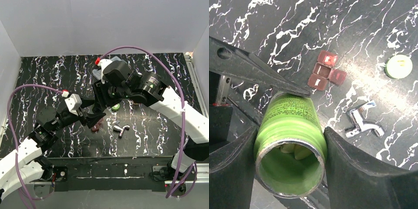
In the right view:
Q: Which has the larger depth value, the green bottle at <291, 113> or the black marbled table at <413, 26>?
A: black marbled table
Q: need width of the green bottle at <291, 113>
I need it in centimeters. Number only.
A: 4.7
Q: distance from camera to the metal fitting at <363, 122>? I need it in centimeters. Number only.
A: 41.9
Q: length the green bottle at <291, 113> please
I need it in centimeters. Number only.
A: 7.9
